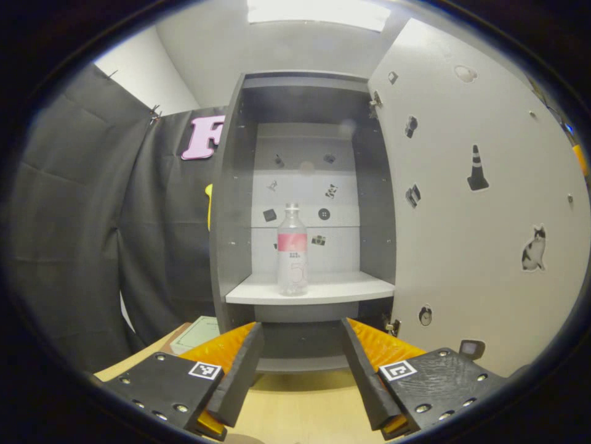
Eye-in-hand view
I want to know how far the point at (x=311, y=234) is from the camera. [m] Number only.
0.655
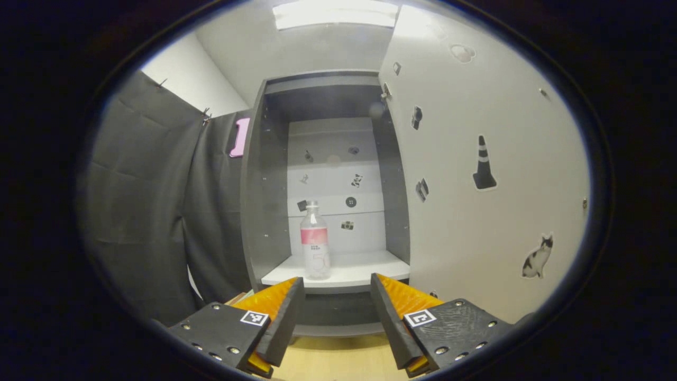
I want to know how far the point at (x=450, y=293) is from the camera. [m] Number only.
0.158
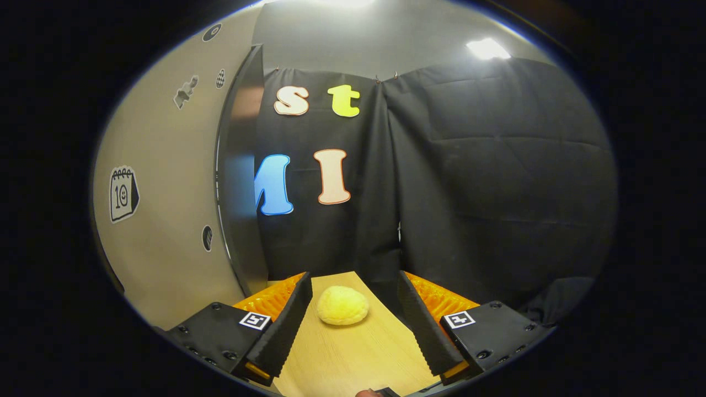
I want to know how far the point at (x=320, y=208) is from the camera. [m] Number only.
0.828
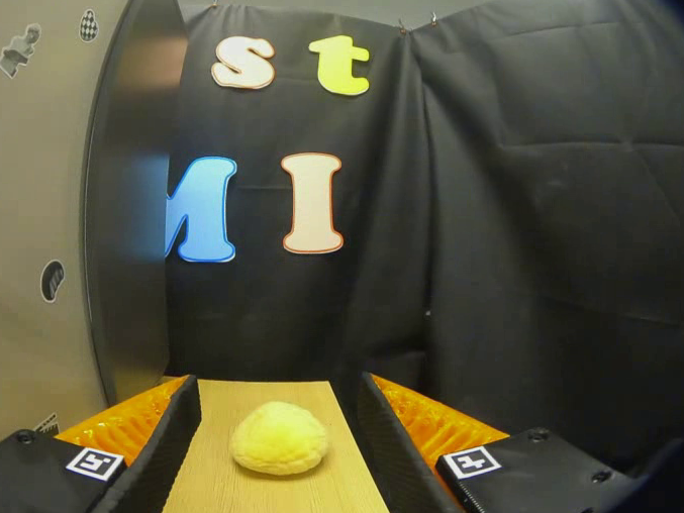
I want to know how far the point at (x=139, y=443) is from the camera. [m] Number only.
0.073
